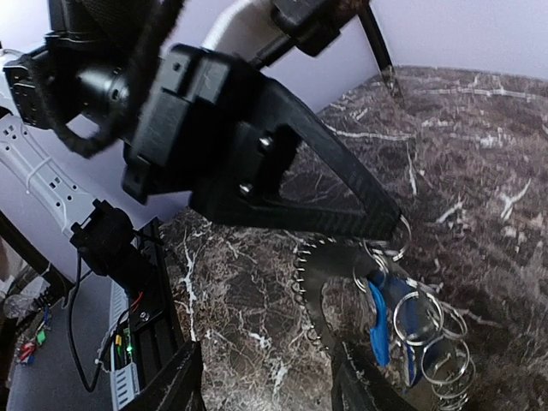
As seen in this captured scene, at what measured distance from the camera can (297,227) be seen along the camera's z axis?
122 mm

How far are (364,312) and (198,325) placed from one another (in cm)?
19.3

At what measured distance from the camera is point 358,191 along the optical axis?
0.376 feet

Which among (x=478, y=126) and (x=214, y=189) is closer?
(x=214, y=189)

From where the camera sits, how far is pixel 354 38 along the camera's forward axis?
0.67 m

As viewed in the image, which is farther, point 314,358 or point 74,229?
point 74,229

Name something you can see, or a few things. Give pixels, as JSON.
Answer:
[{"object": "dark toothed keyring", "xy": [315, 276]}]

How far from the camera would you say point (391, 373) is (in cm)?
18.5

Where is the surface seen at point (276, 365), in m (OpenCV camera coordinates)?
(0.010, 0.144, 0.240)

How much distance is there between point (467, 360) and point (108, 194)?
0.64 m

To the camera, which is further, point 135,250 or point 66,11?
point 135,250

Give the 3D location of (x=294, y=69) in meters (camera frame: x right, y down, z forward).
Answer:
(0.067, -0.321, 0.639)

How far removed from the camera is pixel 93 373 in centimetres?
31.4

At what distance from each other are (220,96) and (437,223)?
265mm

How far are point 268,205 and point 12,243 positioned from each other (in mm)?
668

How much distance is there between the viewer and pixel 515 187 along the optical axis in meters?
0.24

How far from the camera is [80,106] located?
0.15 m

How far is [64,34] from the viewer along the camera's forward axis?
115 mm
